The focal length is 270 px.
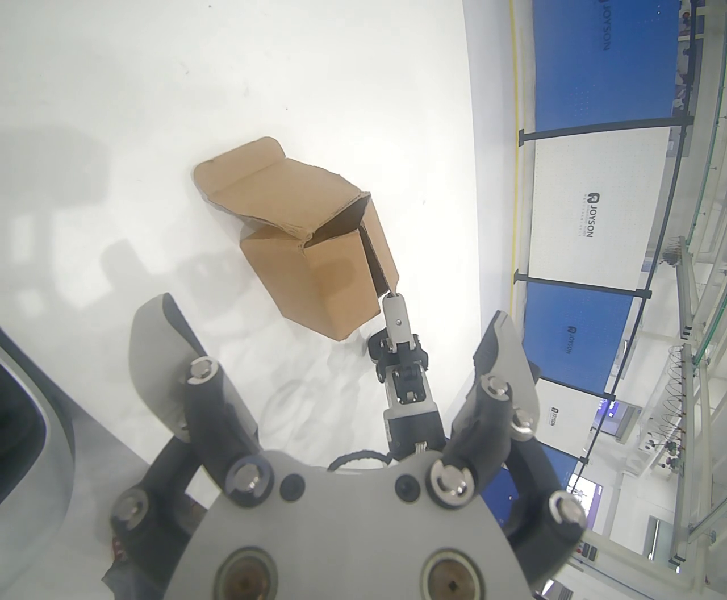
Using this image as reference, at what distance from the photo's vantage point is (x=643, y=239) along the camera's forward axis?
6.977 ft

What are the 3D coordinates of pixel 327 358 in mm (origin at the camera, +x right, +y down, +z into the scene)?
(-29, 67, 313)

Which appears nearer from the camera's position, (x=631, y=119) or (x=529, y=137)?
(x=631, y=119)

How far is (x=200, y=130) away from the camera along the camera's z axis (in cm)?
18.1

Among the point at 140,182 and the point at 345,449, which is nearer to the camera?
the point at 140,182

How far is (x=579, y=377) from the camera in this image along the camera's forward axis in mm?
3112

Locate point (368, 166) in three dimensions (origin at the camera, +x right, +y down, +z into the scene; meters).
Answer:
(0.018, -0.149, 0.302)

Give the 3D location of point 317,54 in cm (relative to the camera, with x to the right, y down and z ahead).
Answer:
(-3.2, -21.7, 23.0)

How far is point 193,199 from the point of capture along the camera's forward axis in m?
0.187

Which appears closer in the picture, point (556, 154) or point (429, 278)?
point (429, 278)

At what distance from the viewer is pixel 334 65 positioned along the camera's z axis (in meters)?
0.245

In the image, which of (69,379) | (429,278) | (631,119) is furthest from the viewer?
(631,119)

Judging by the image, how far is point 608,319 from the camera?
2.625 m

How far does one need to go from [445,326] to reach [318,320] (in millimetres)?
387

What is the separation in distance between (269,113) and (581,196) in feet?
10.097

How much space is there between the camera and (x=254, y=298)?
0.235 meters

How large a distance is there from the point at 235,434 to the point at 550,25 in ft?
10.919

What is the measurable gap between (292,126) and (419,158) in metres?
0.203

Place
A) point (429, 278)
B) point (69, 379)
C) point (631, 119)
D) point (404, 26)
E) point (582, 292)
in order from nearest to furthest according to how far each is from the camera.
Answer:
point (69, 379) → point (404, 26) → point (429, 278) → point (631, 119) → point (582, 292)

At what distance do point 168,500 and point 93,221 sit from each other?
0.165 meters

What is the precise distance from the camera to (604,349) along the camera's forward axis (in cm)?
277.7

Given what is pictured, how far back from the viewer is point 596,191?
2.223m

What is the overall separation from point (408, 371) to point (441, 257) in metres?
0.270
